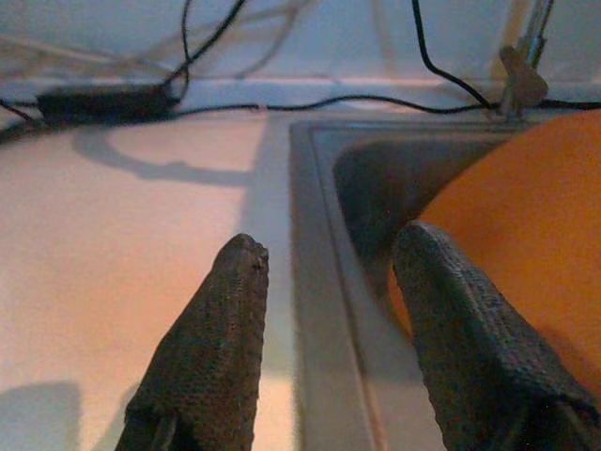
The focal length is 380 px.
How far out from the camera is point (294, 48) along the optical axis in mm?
440

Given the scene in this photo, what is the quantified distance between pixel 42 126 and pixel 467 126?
455 mm

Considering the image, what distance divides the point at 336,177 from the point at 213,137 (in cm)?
13.4

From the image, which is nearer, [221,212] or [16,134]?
[221,212]

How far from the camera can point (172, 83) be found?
0.42 metres

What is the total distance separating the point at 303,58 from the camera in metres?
0.45

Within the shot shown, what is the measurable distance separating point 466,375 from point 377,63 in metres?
0.46

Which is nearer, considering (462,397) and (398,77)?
(462,397)

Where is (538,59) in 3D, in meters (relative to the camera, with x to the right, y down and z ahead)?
(0.256, -0.187, 0.406)

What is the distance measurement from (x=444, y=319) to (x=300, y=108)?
0.42 m

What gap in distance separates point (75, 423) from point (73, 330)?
0.05 metres

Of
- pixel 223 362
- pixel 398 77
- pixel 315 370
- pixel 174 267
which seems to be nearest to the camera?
pixel 223 362

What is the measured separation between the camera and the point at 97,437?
126mm

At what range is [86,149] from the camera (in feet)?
1.11

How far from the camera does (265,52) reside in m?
0.44

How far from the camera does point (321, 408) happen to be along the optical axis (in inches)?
5.13

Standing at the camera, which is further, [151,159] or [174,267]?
[151,159]

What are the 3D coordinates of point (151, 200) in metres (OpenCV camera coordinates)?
(-0.108, -0.020, 0.262)

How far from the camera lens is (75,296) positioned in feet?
0.59

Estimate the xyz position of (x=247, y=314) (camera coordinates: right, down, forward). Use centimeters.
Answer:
(-1.1, 1.7, 7.5)

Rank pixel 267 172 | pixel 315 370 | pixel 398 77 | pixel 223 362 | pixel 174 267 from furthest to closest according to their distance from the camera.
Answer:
pixel 398 77 > pixel 267 172 > pixel 174 267 > pixel 315 370 > pixel 223 362

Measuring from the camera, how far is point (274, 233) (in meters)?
0.23

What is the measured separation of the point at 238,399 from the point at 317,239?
16.1 centimetres
